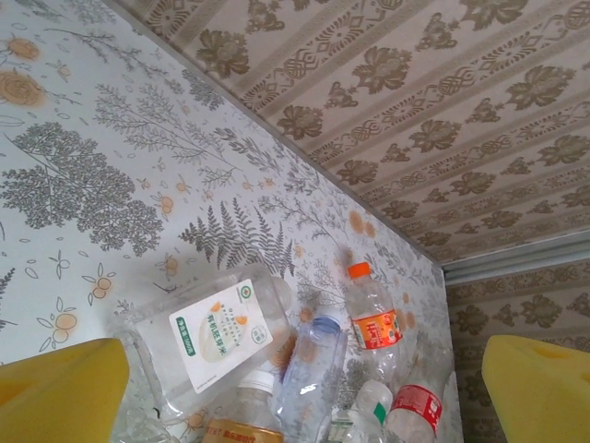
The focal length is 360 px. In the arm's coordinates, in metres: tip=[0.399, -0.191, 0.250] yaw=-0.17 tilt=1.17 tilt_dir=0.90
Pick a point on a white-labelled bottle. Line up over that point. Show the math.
White-labelled bottle: at (357, 425)
Going straight down, the gripper lands at: (37, 390)
Offset right in the picture ≈ 0.294 m
Offset up in the picture ≈ -0.026 m
Picture right, in the arm's axes = (cos(yaw), sin(yaw)) = (cos(-0.17), sin(-0.17)) = (0.986, -0.169)
Picture up, in the arm's axes = (-sin(yaw), cos(yaw)) = (0.169, 0.986)
Move = offset right * picture right + offset up * picture up = 0.294 * (0.986, -0.169) + (-0.026) * (0.169, 0.986) = (0.285, -0.075) m
Goal = tip + move = (0.399, -0.191) + (0.285, -0.075) = (0.684, -0.266) m
Length of the move = sqrt(0.285^2 + (-0.075)^2) = 0.295 m
Lined up to begin with (within 0.02 m)? 0.295 >= 0.02, so no
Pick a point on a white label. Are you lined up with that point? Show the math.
White label: at (222, 329)
Going straight down, the gripper lands at: (37, 390)
Offset right in the picture ≈ 0.102 m
Offset up in the picture ≈ 0.046 m
Picture right, in the arm's axes = (cos(yaw), sin(yaw)) = (cos(-0.17), sin(-0.17)) = (0.986, -0.169)
Picture up, in the arm's axes = (-sin(yaw), cos(yaw)) = (0.169, 0.986)
Move = offset right * picture right + offset up * picture up = 0.102 * (0.986, -0.169) + 0.046 * (0.169, 0.986) = (0.108, 0.028) m
Goal = tip + move = (0.399, -0.191) + (0.108, 0.028) = (0.507, -0.163) m
Length of the move = sqrt(0.108^2 + 0.028^2) = 0.112 m
Lined up (within 0.02 m)? 0.112 >= 0.02, so no
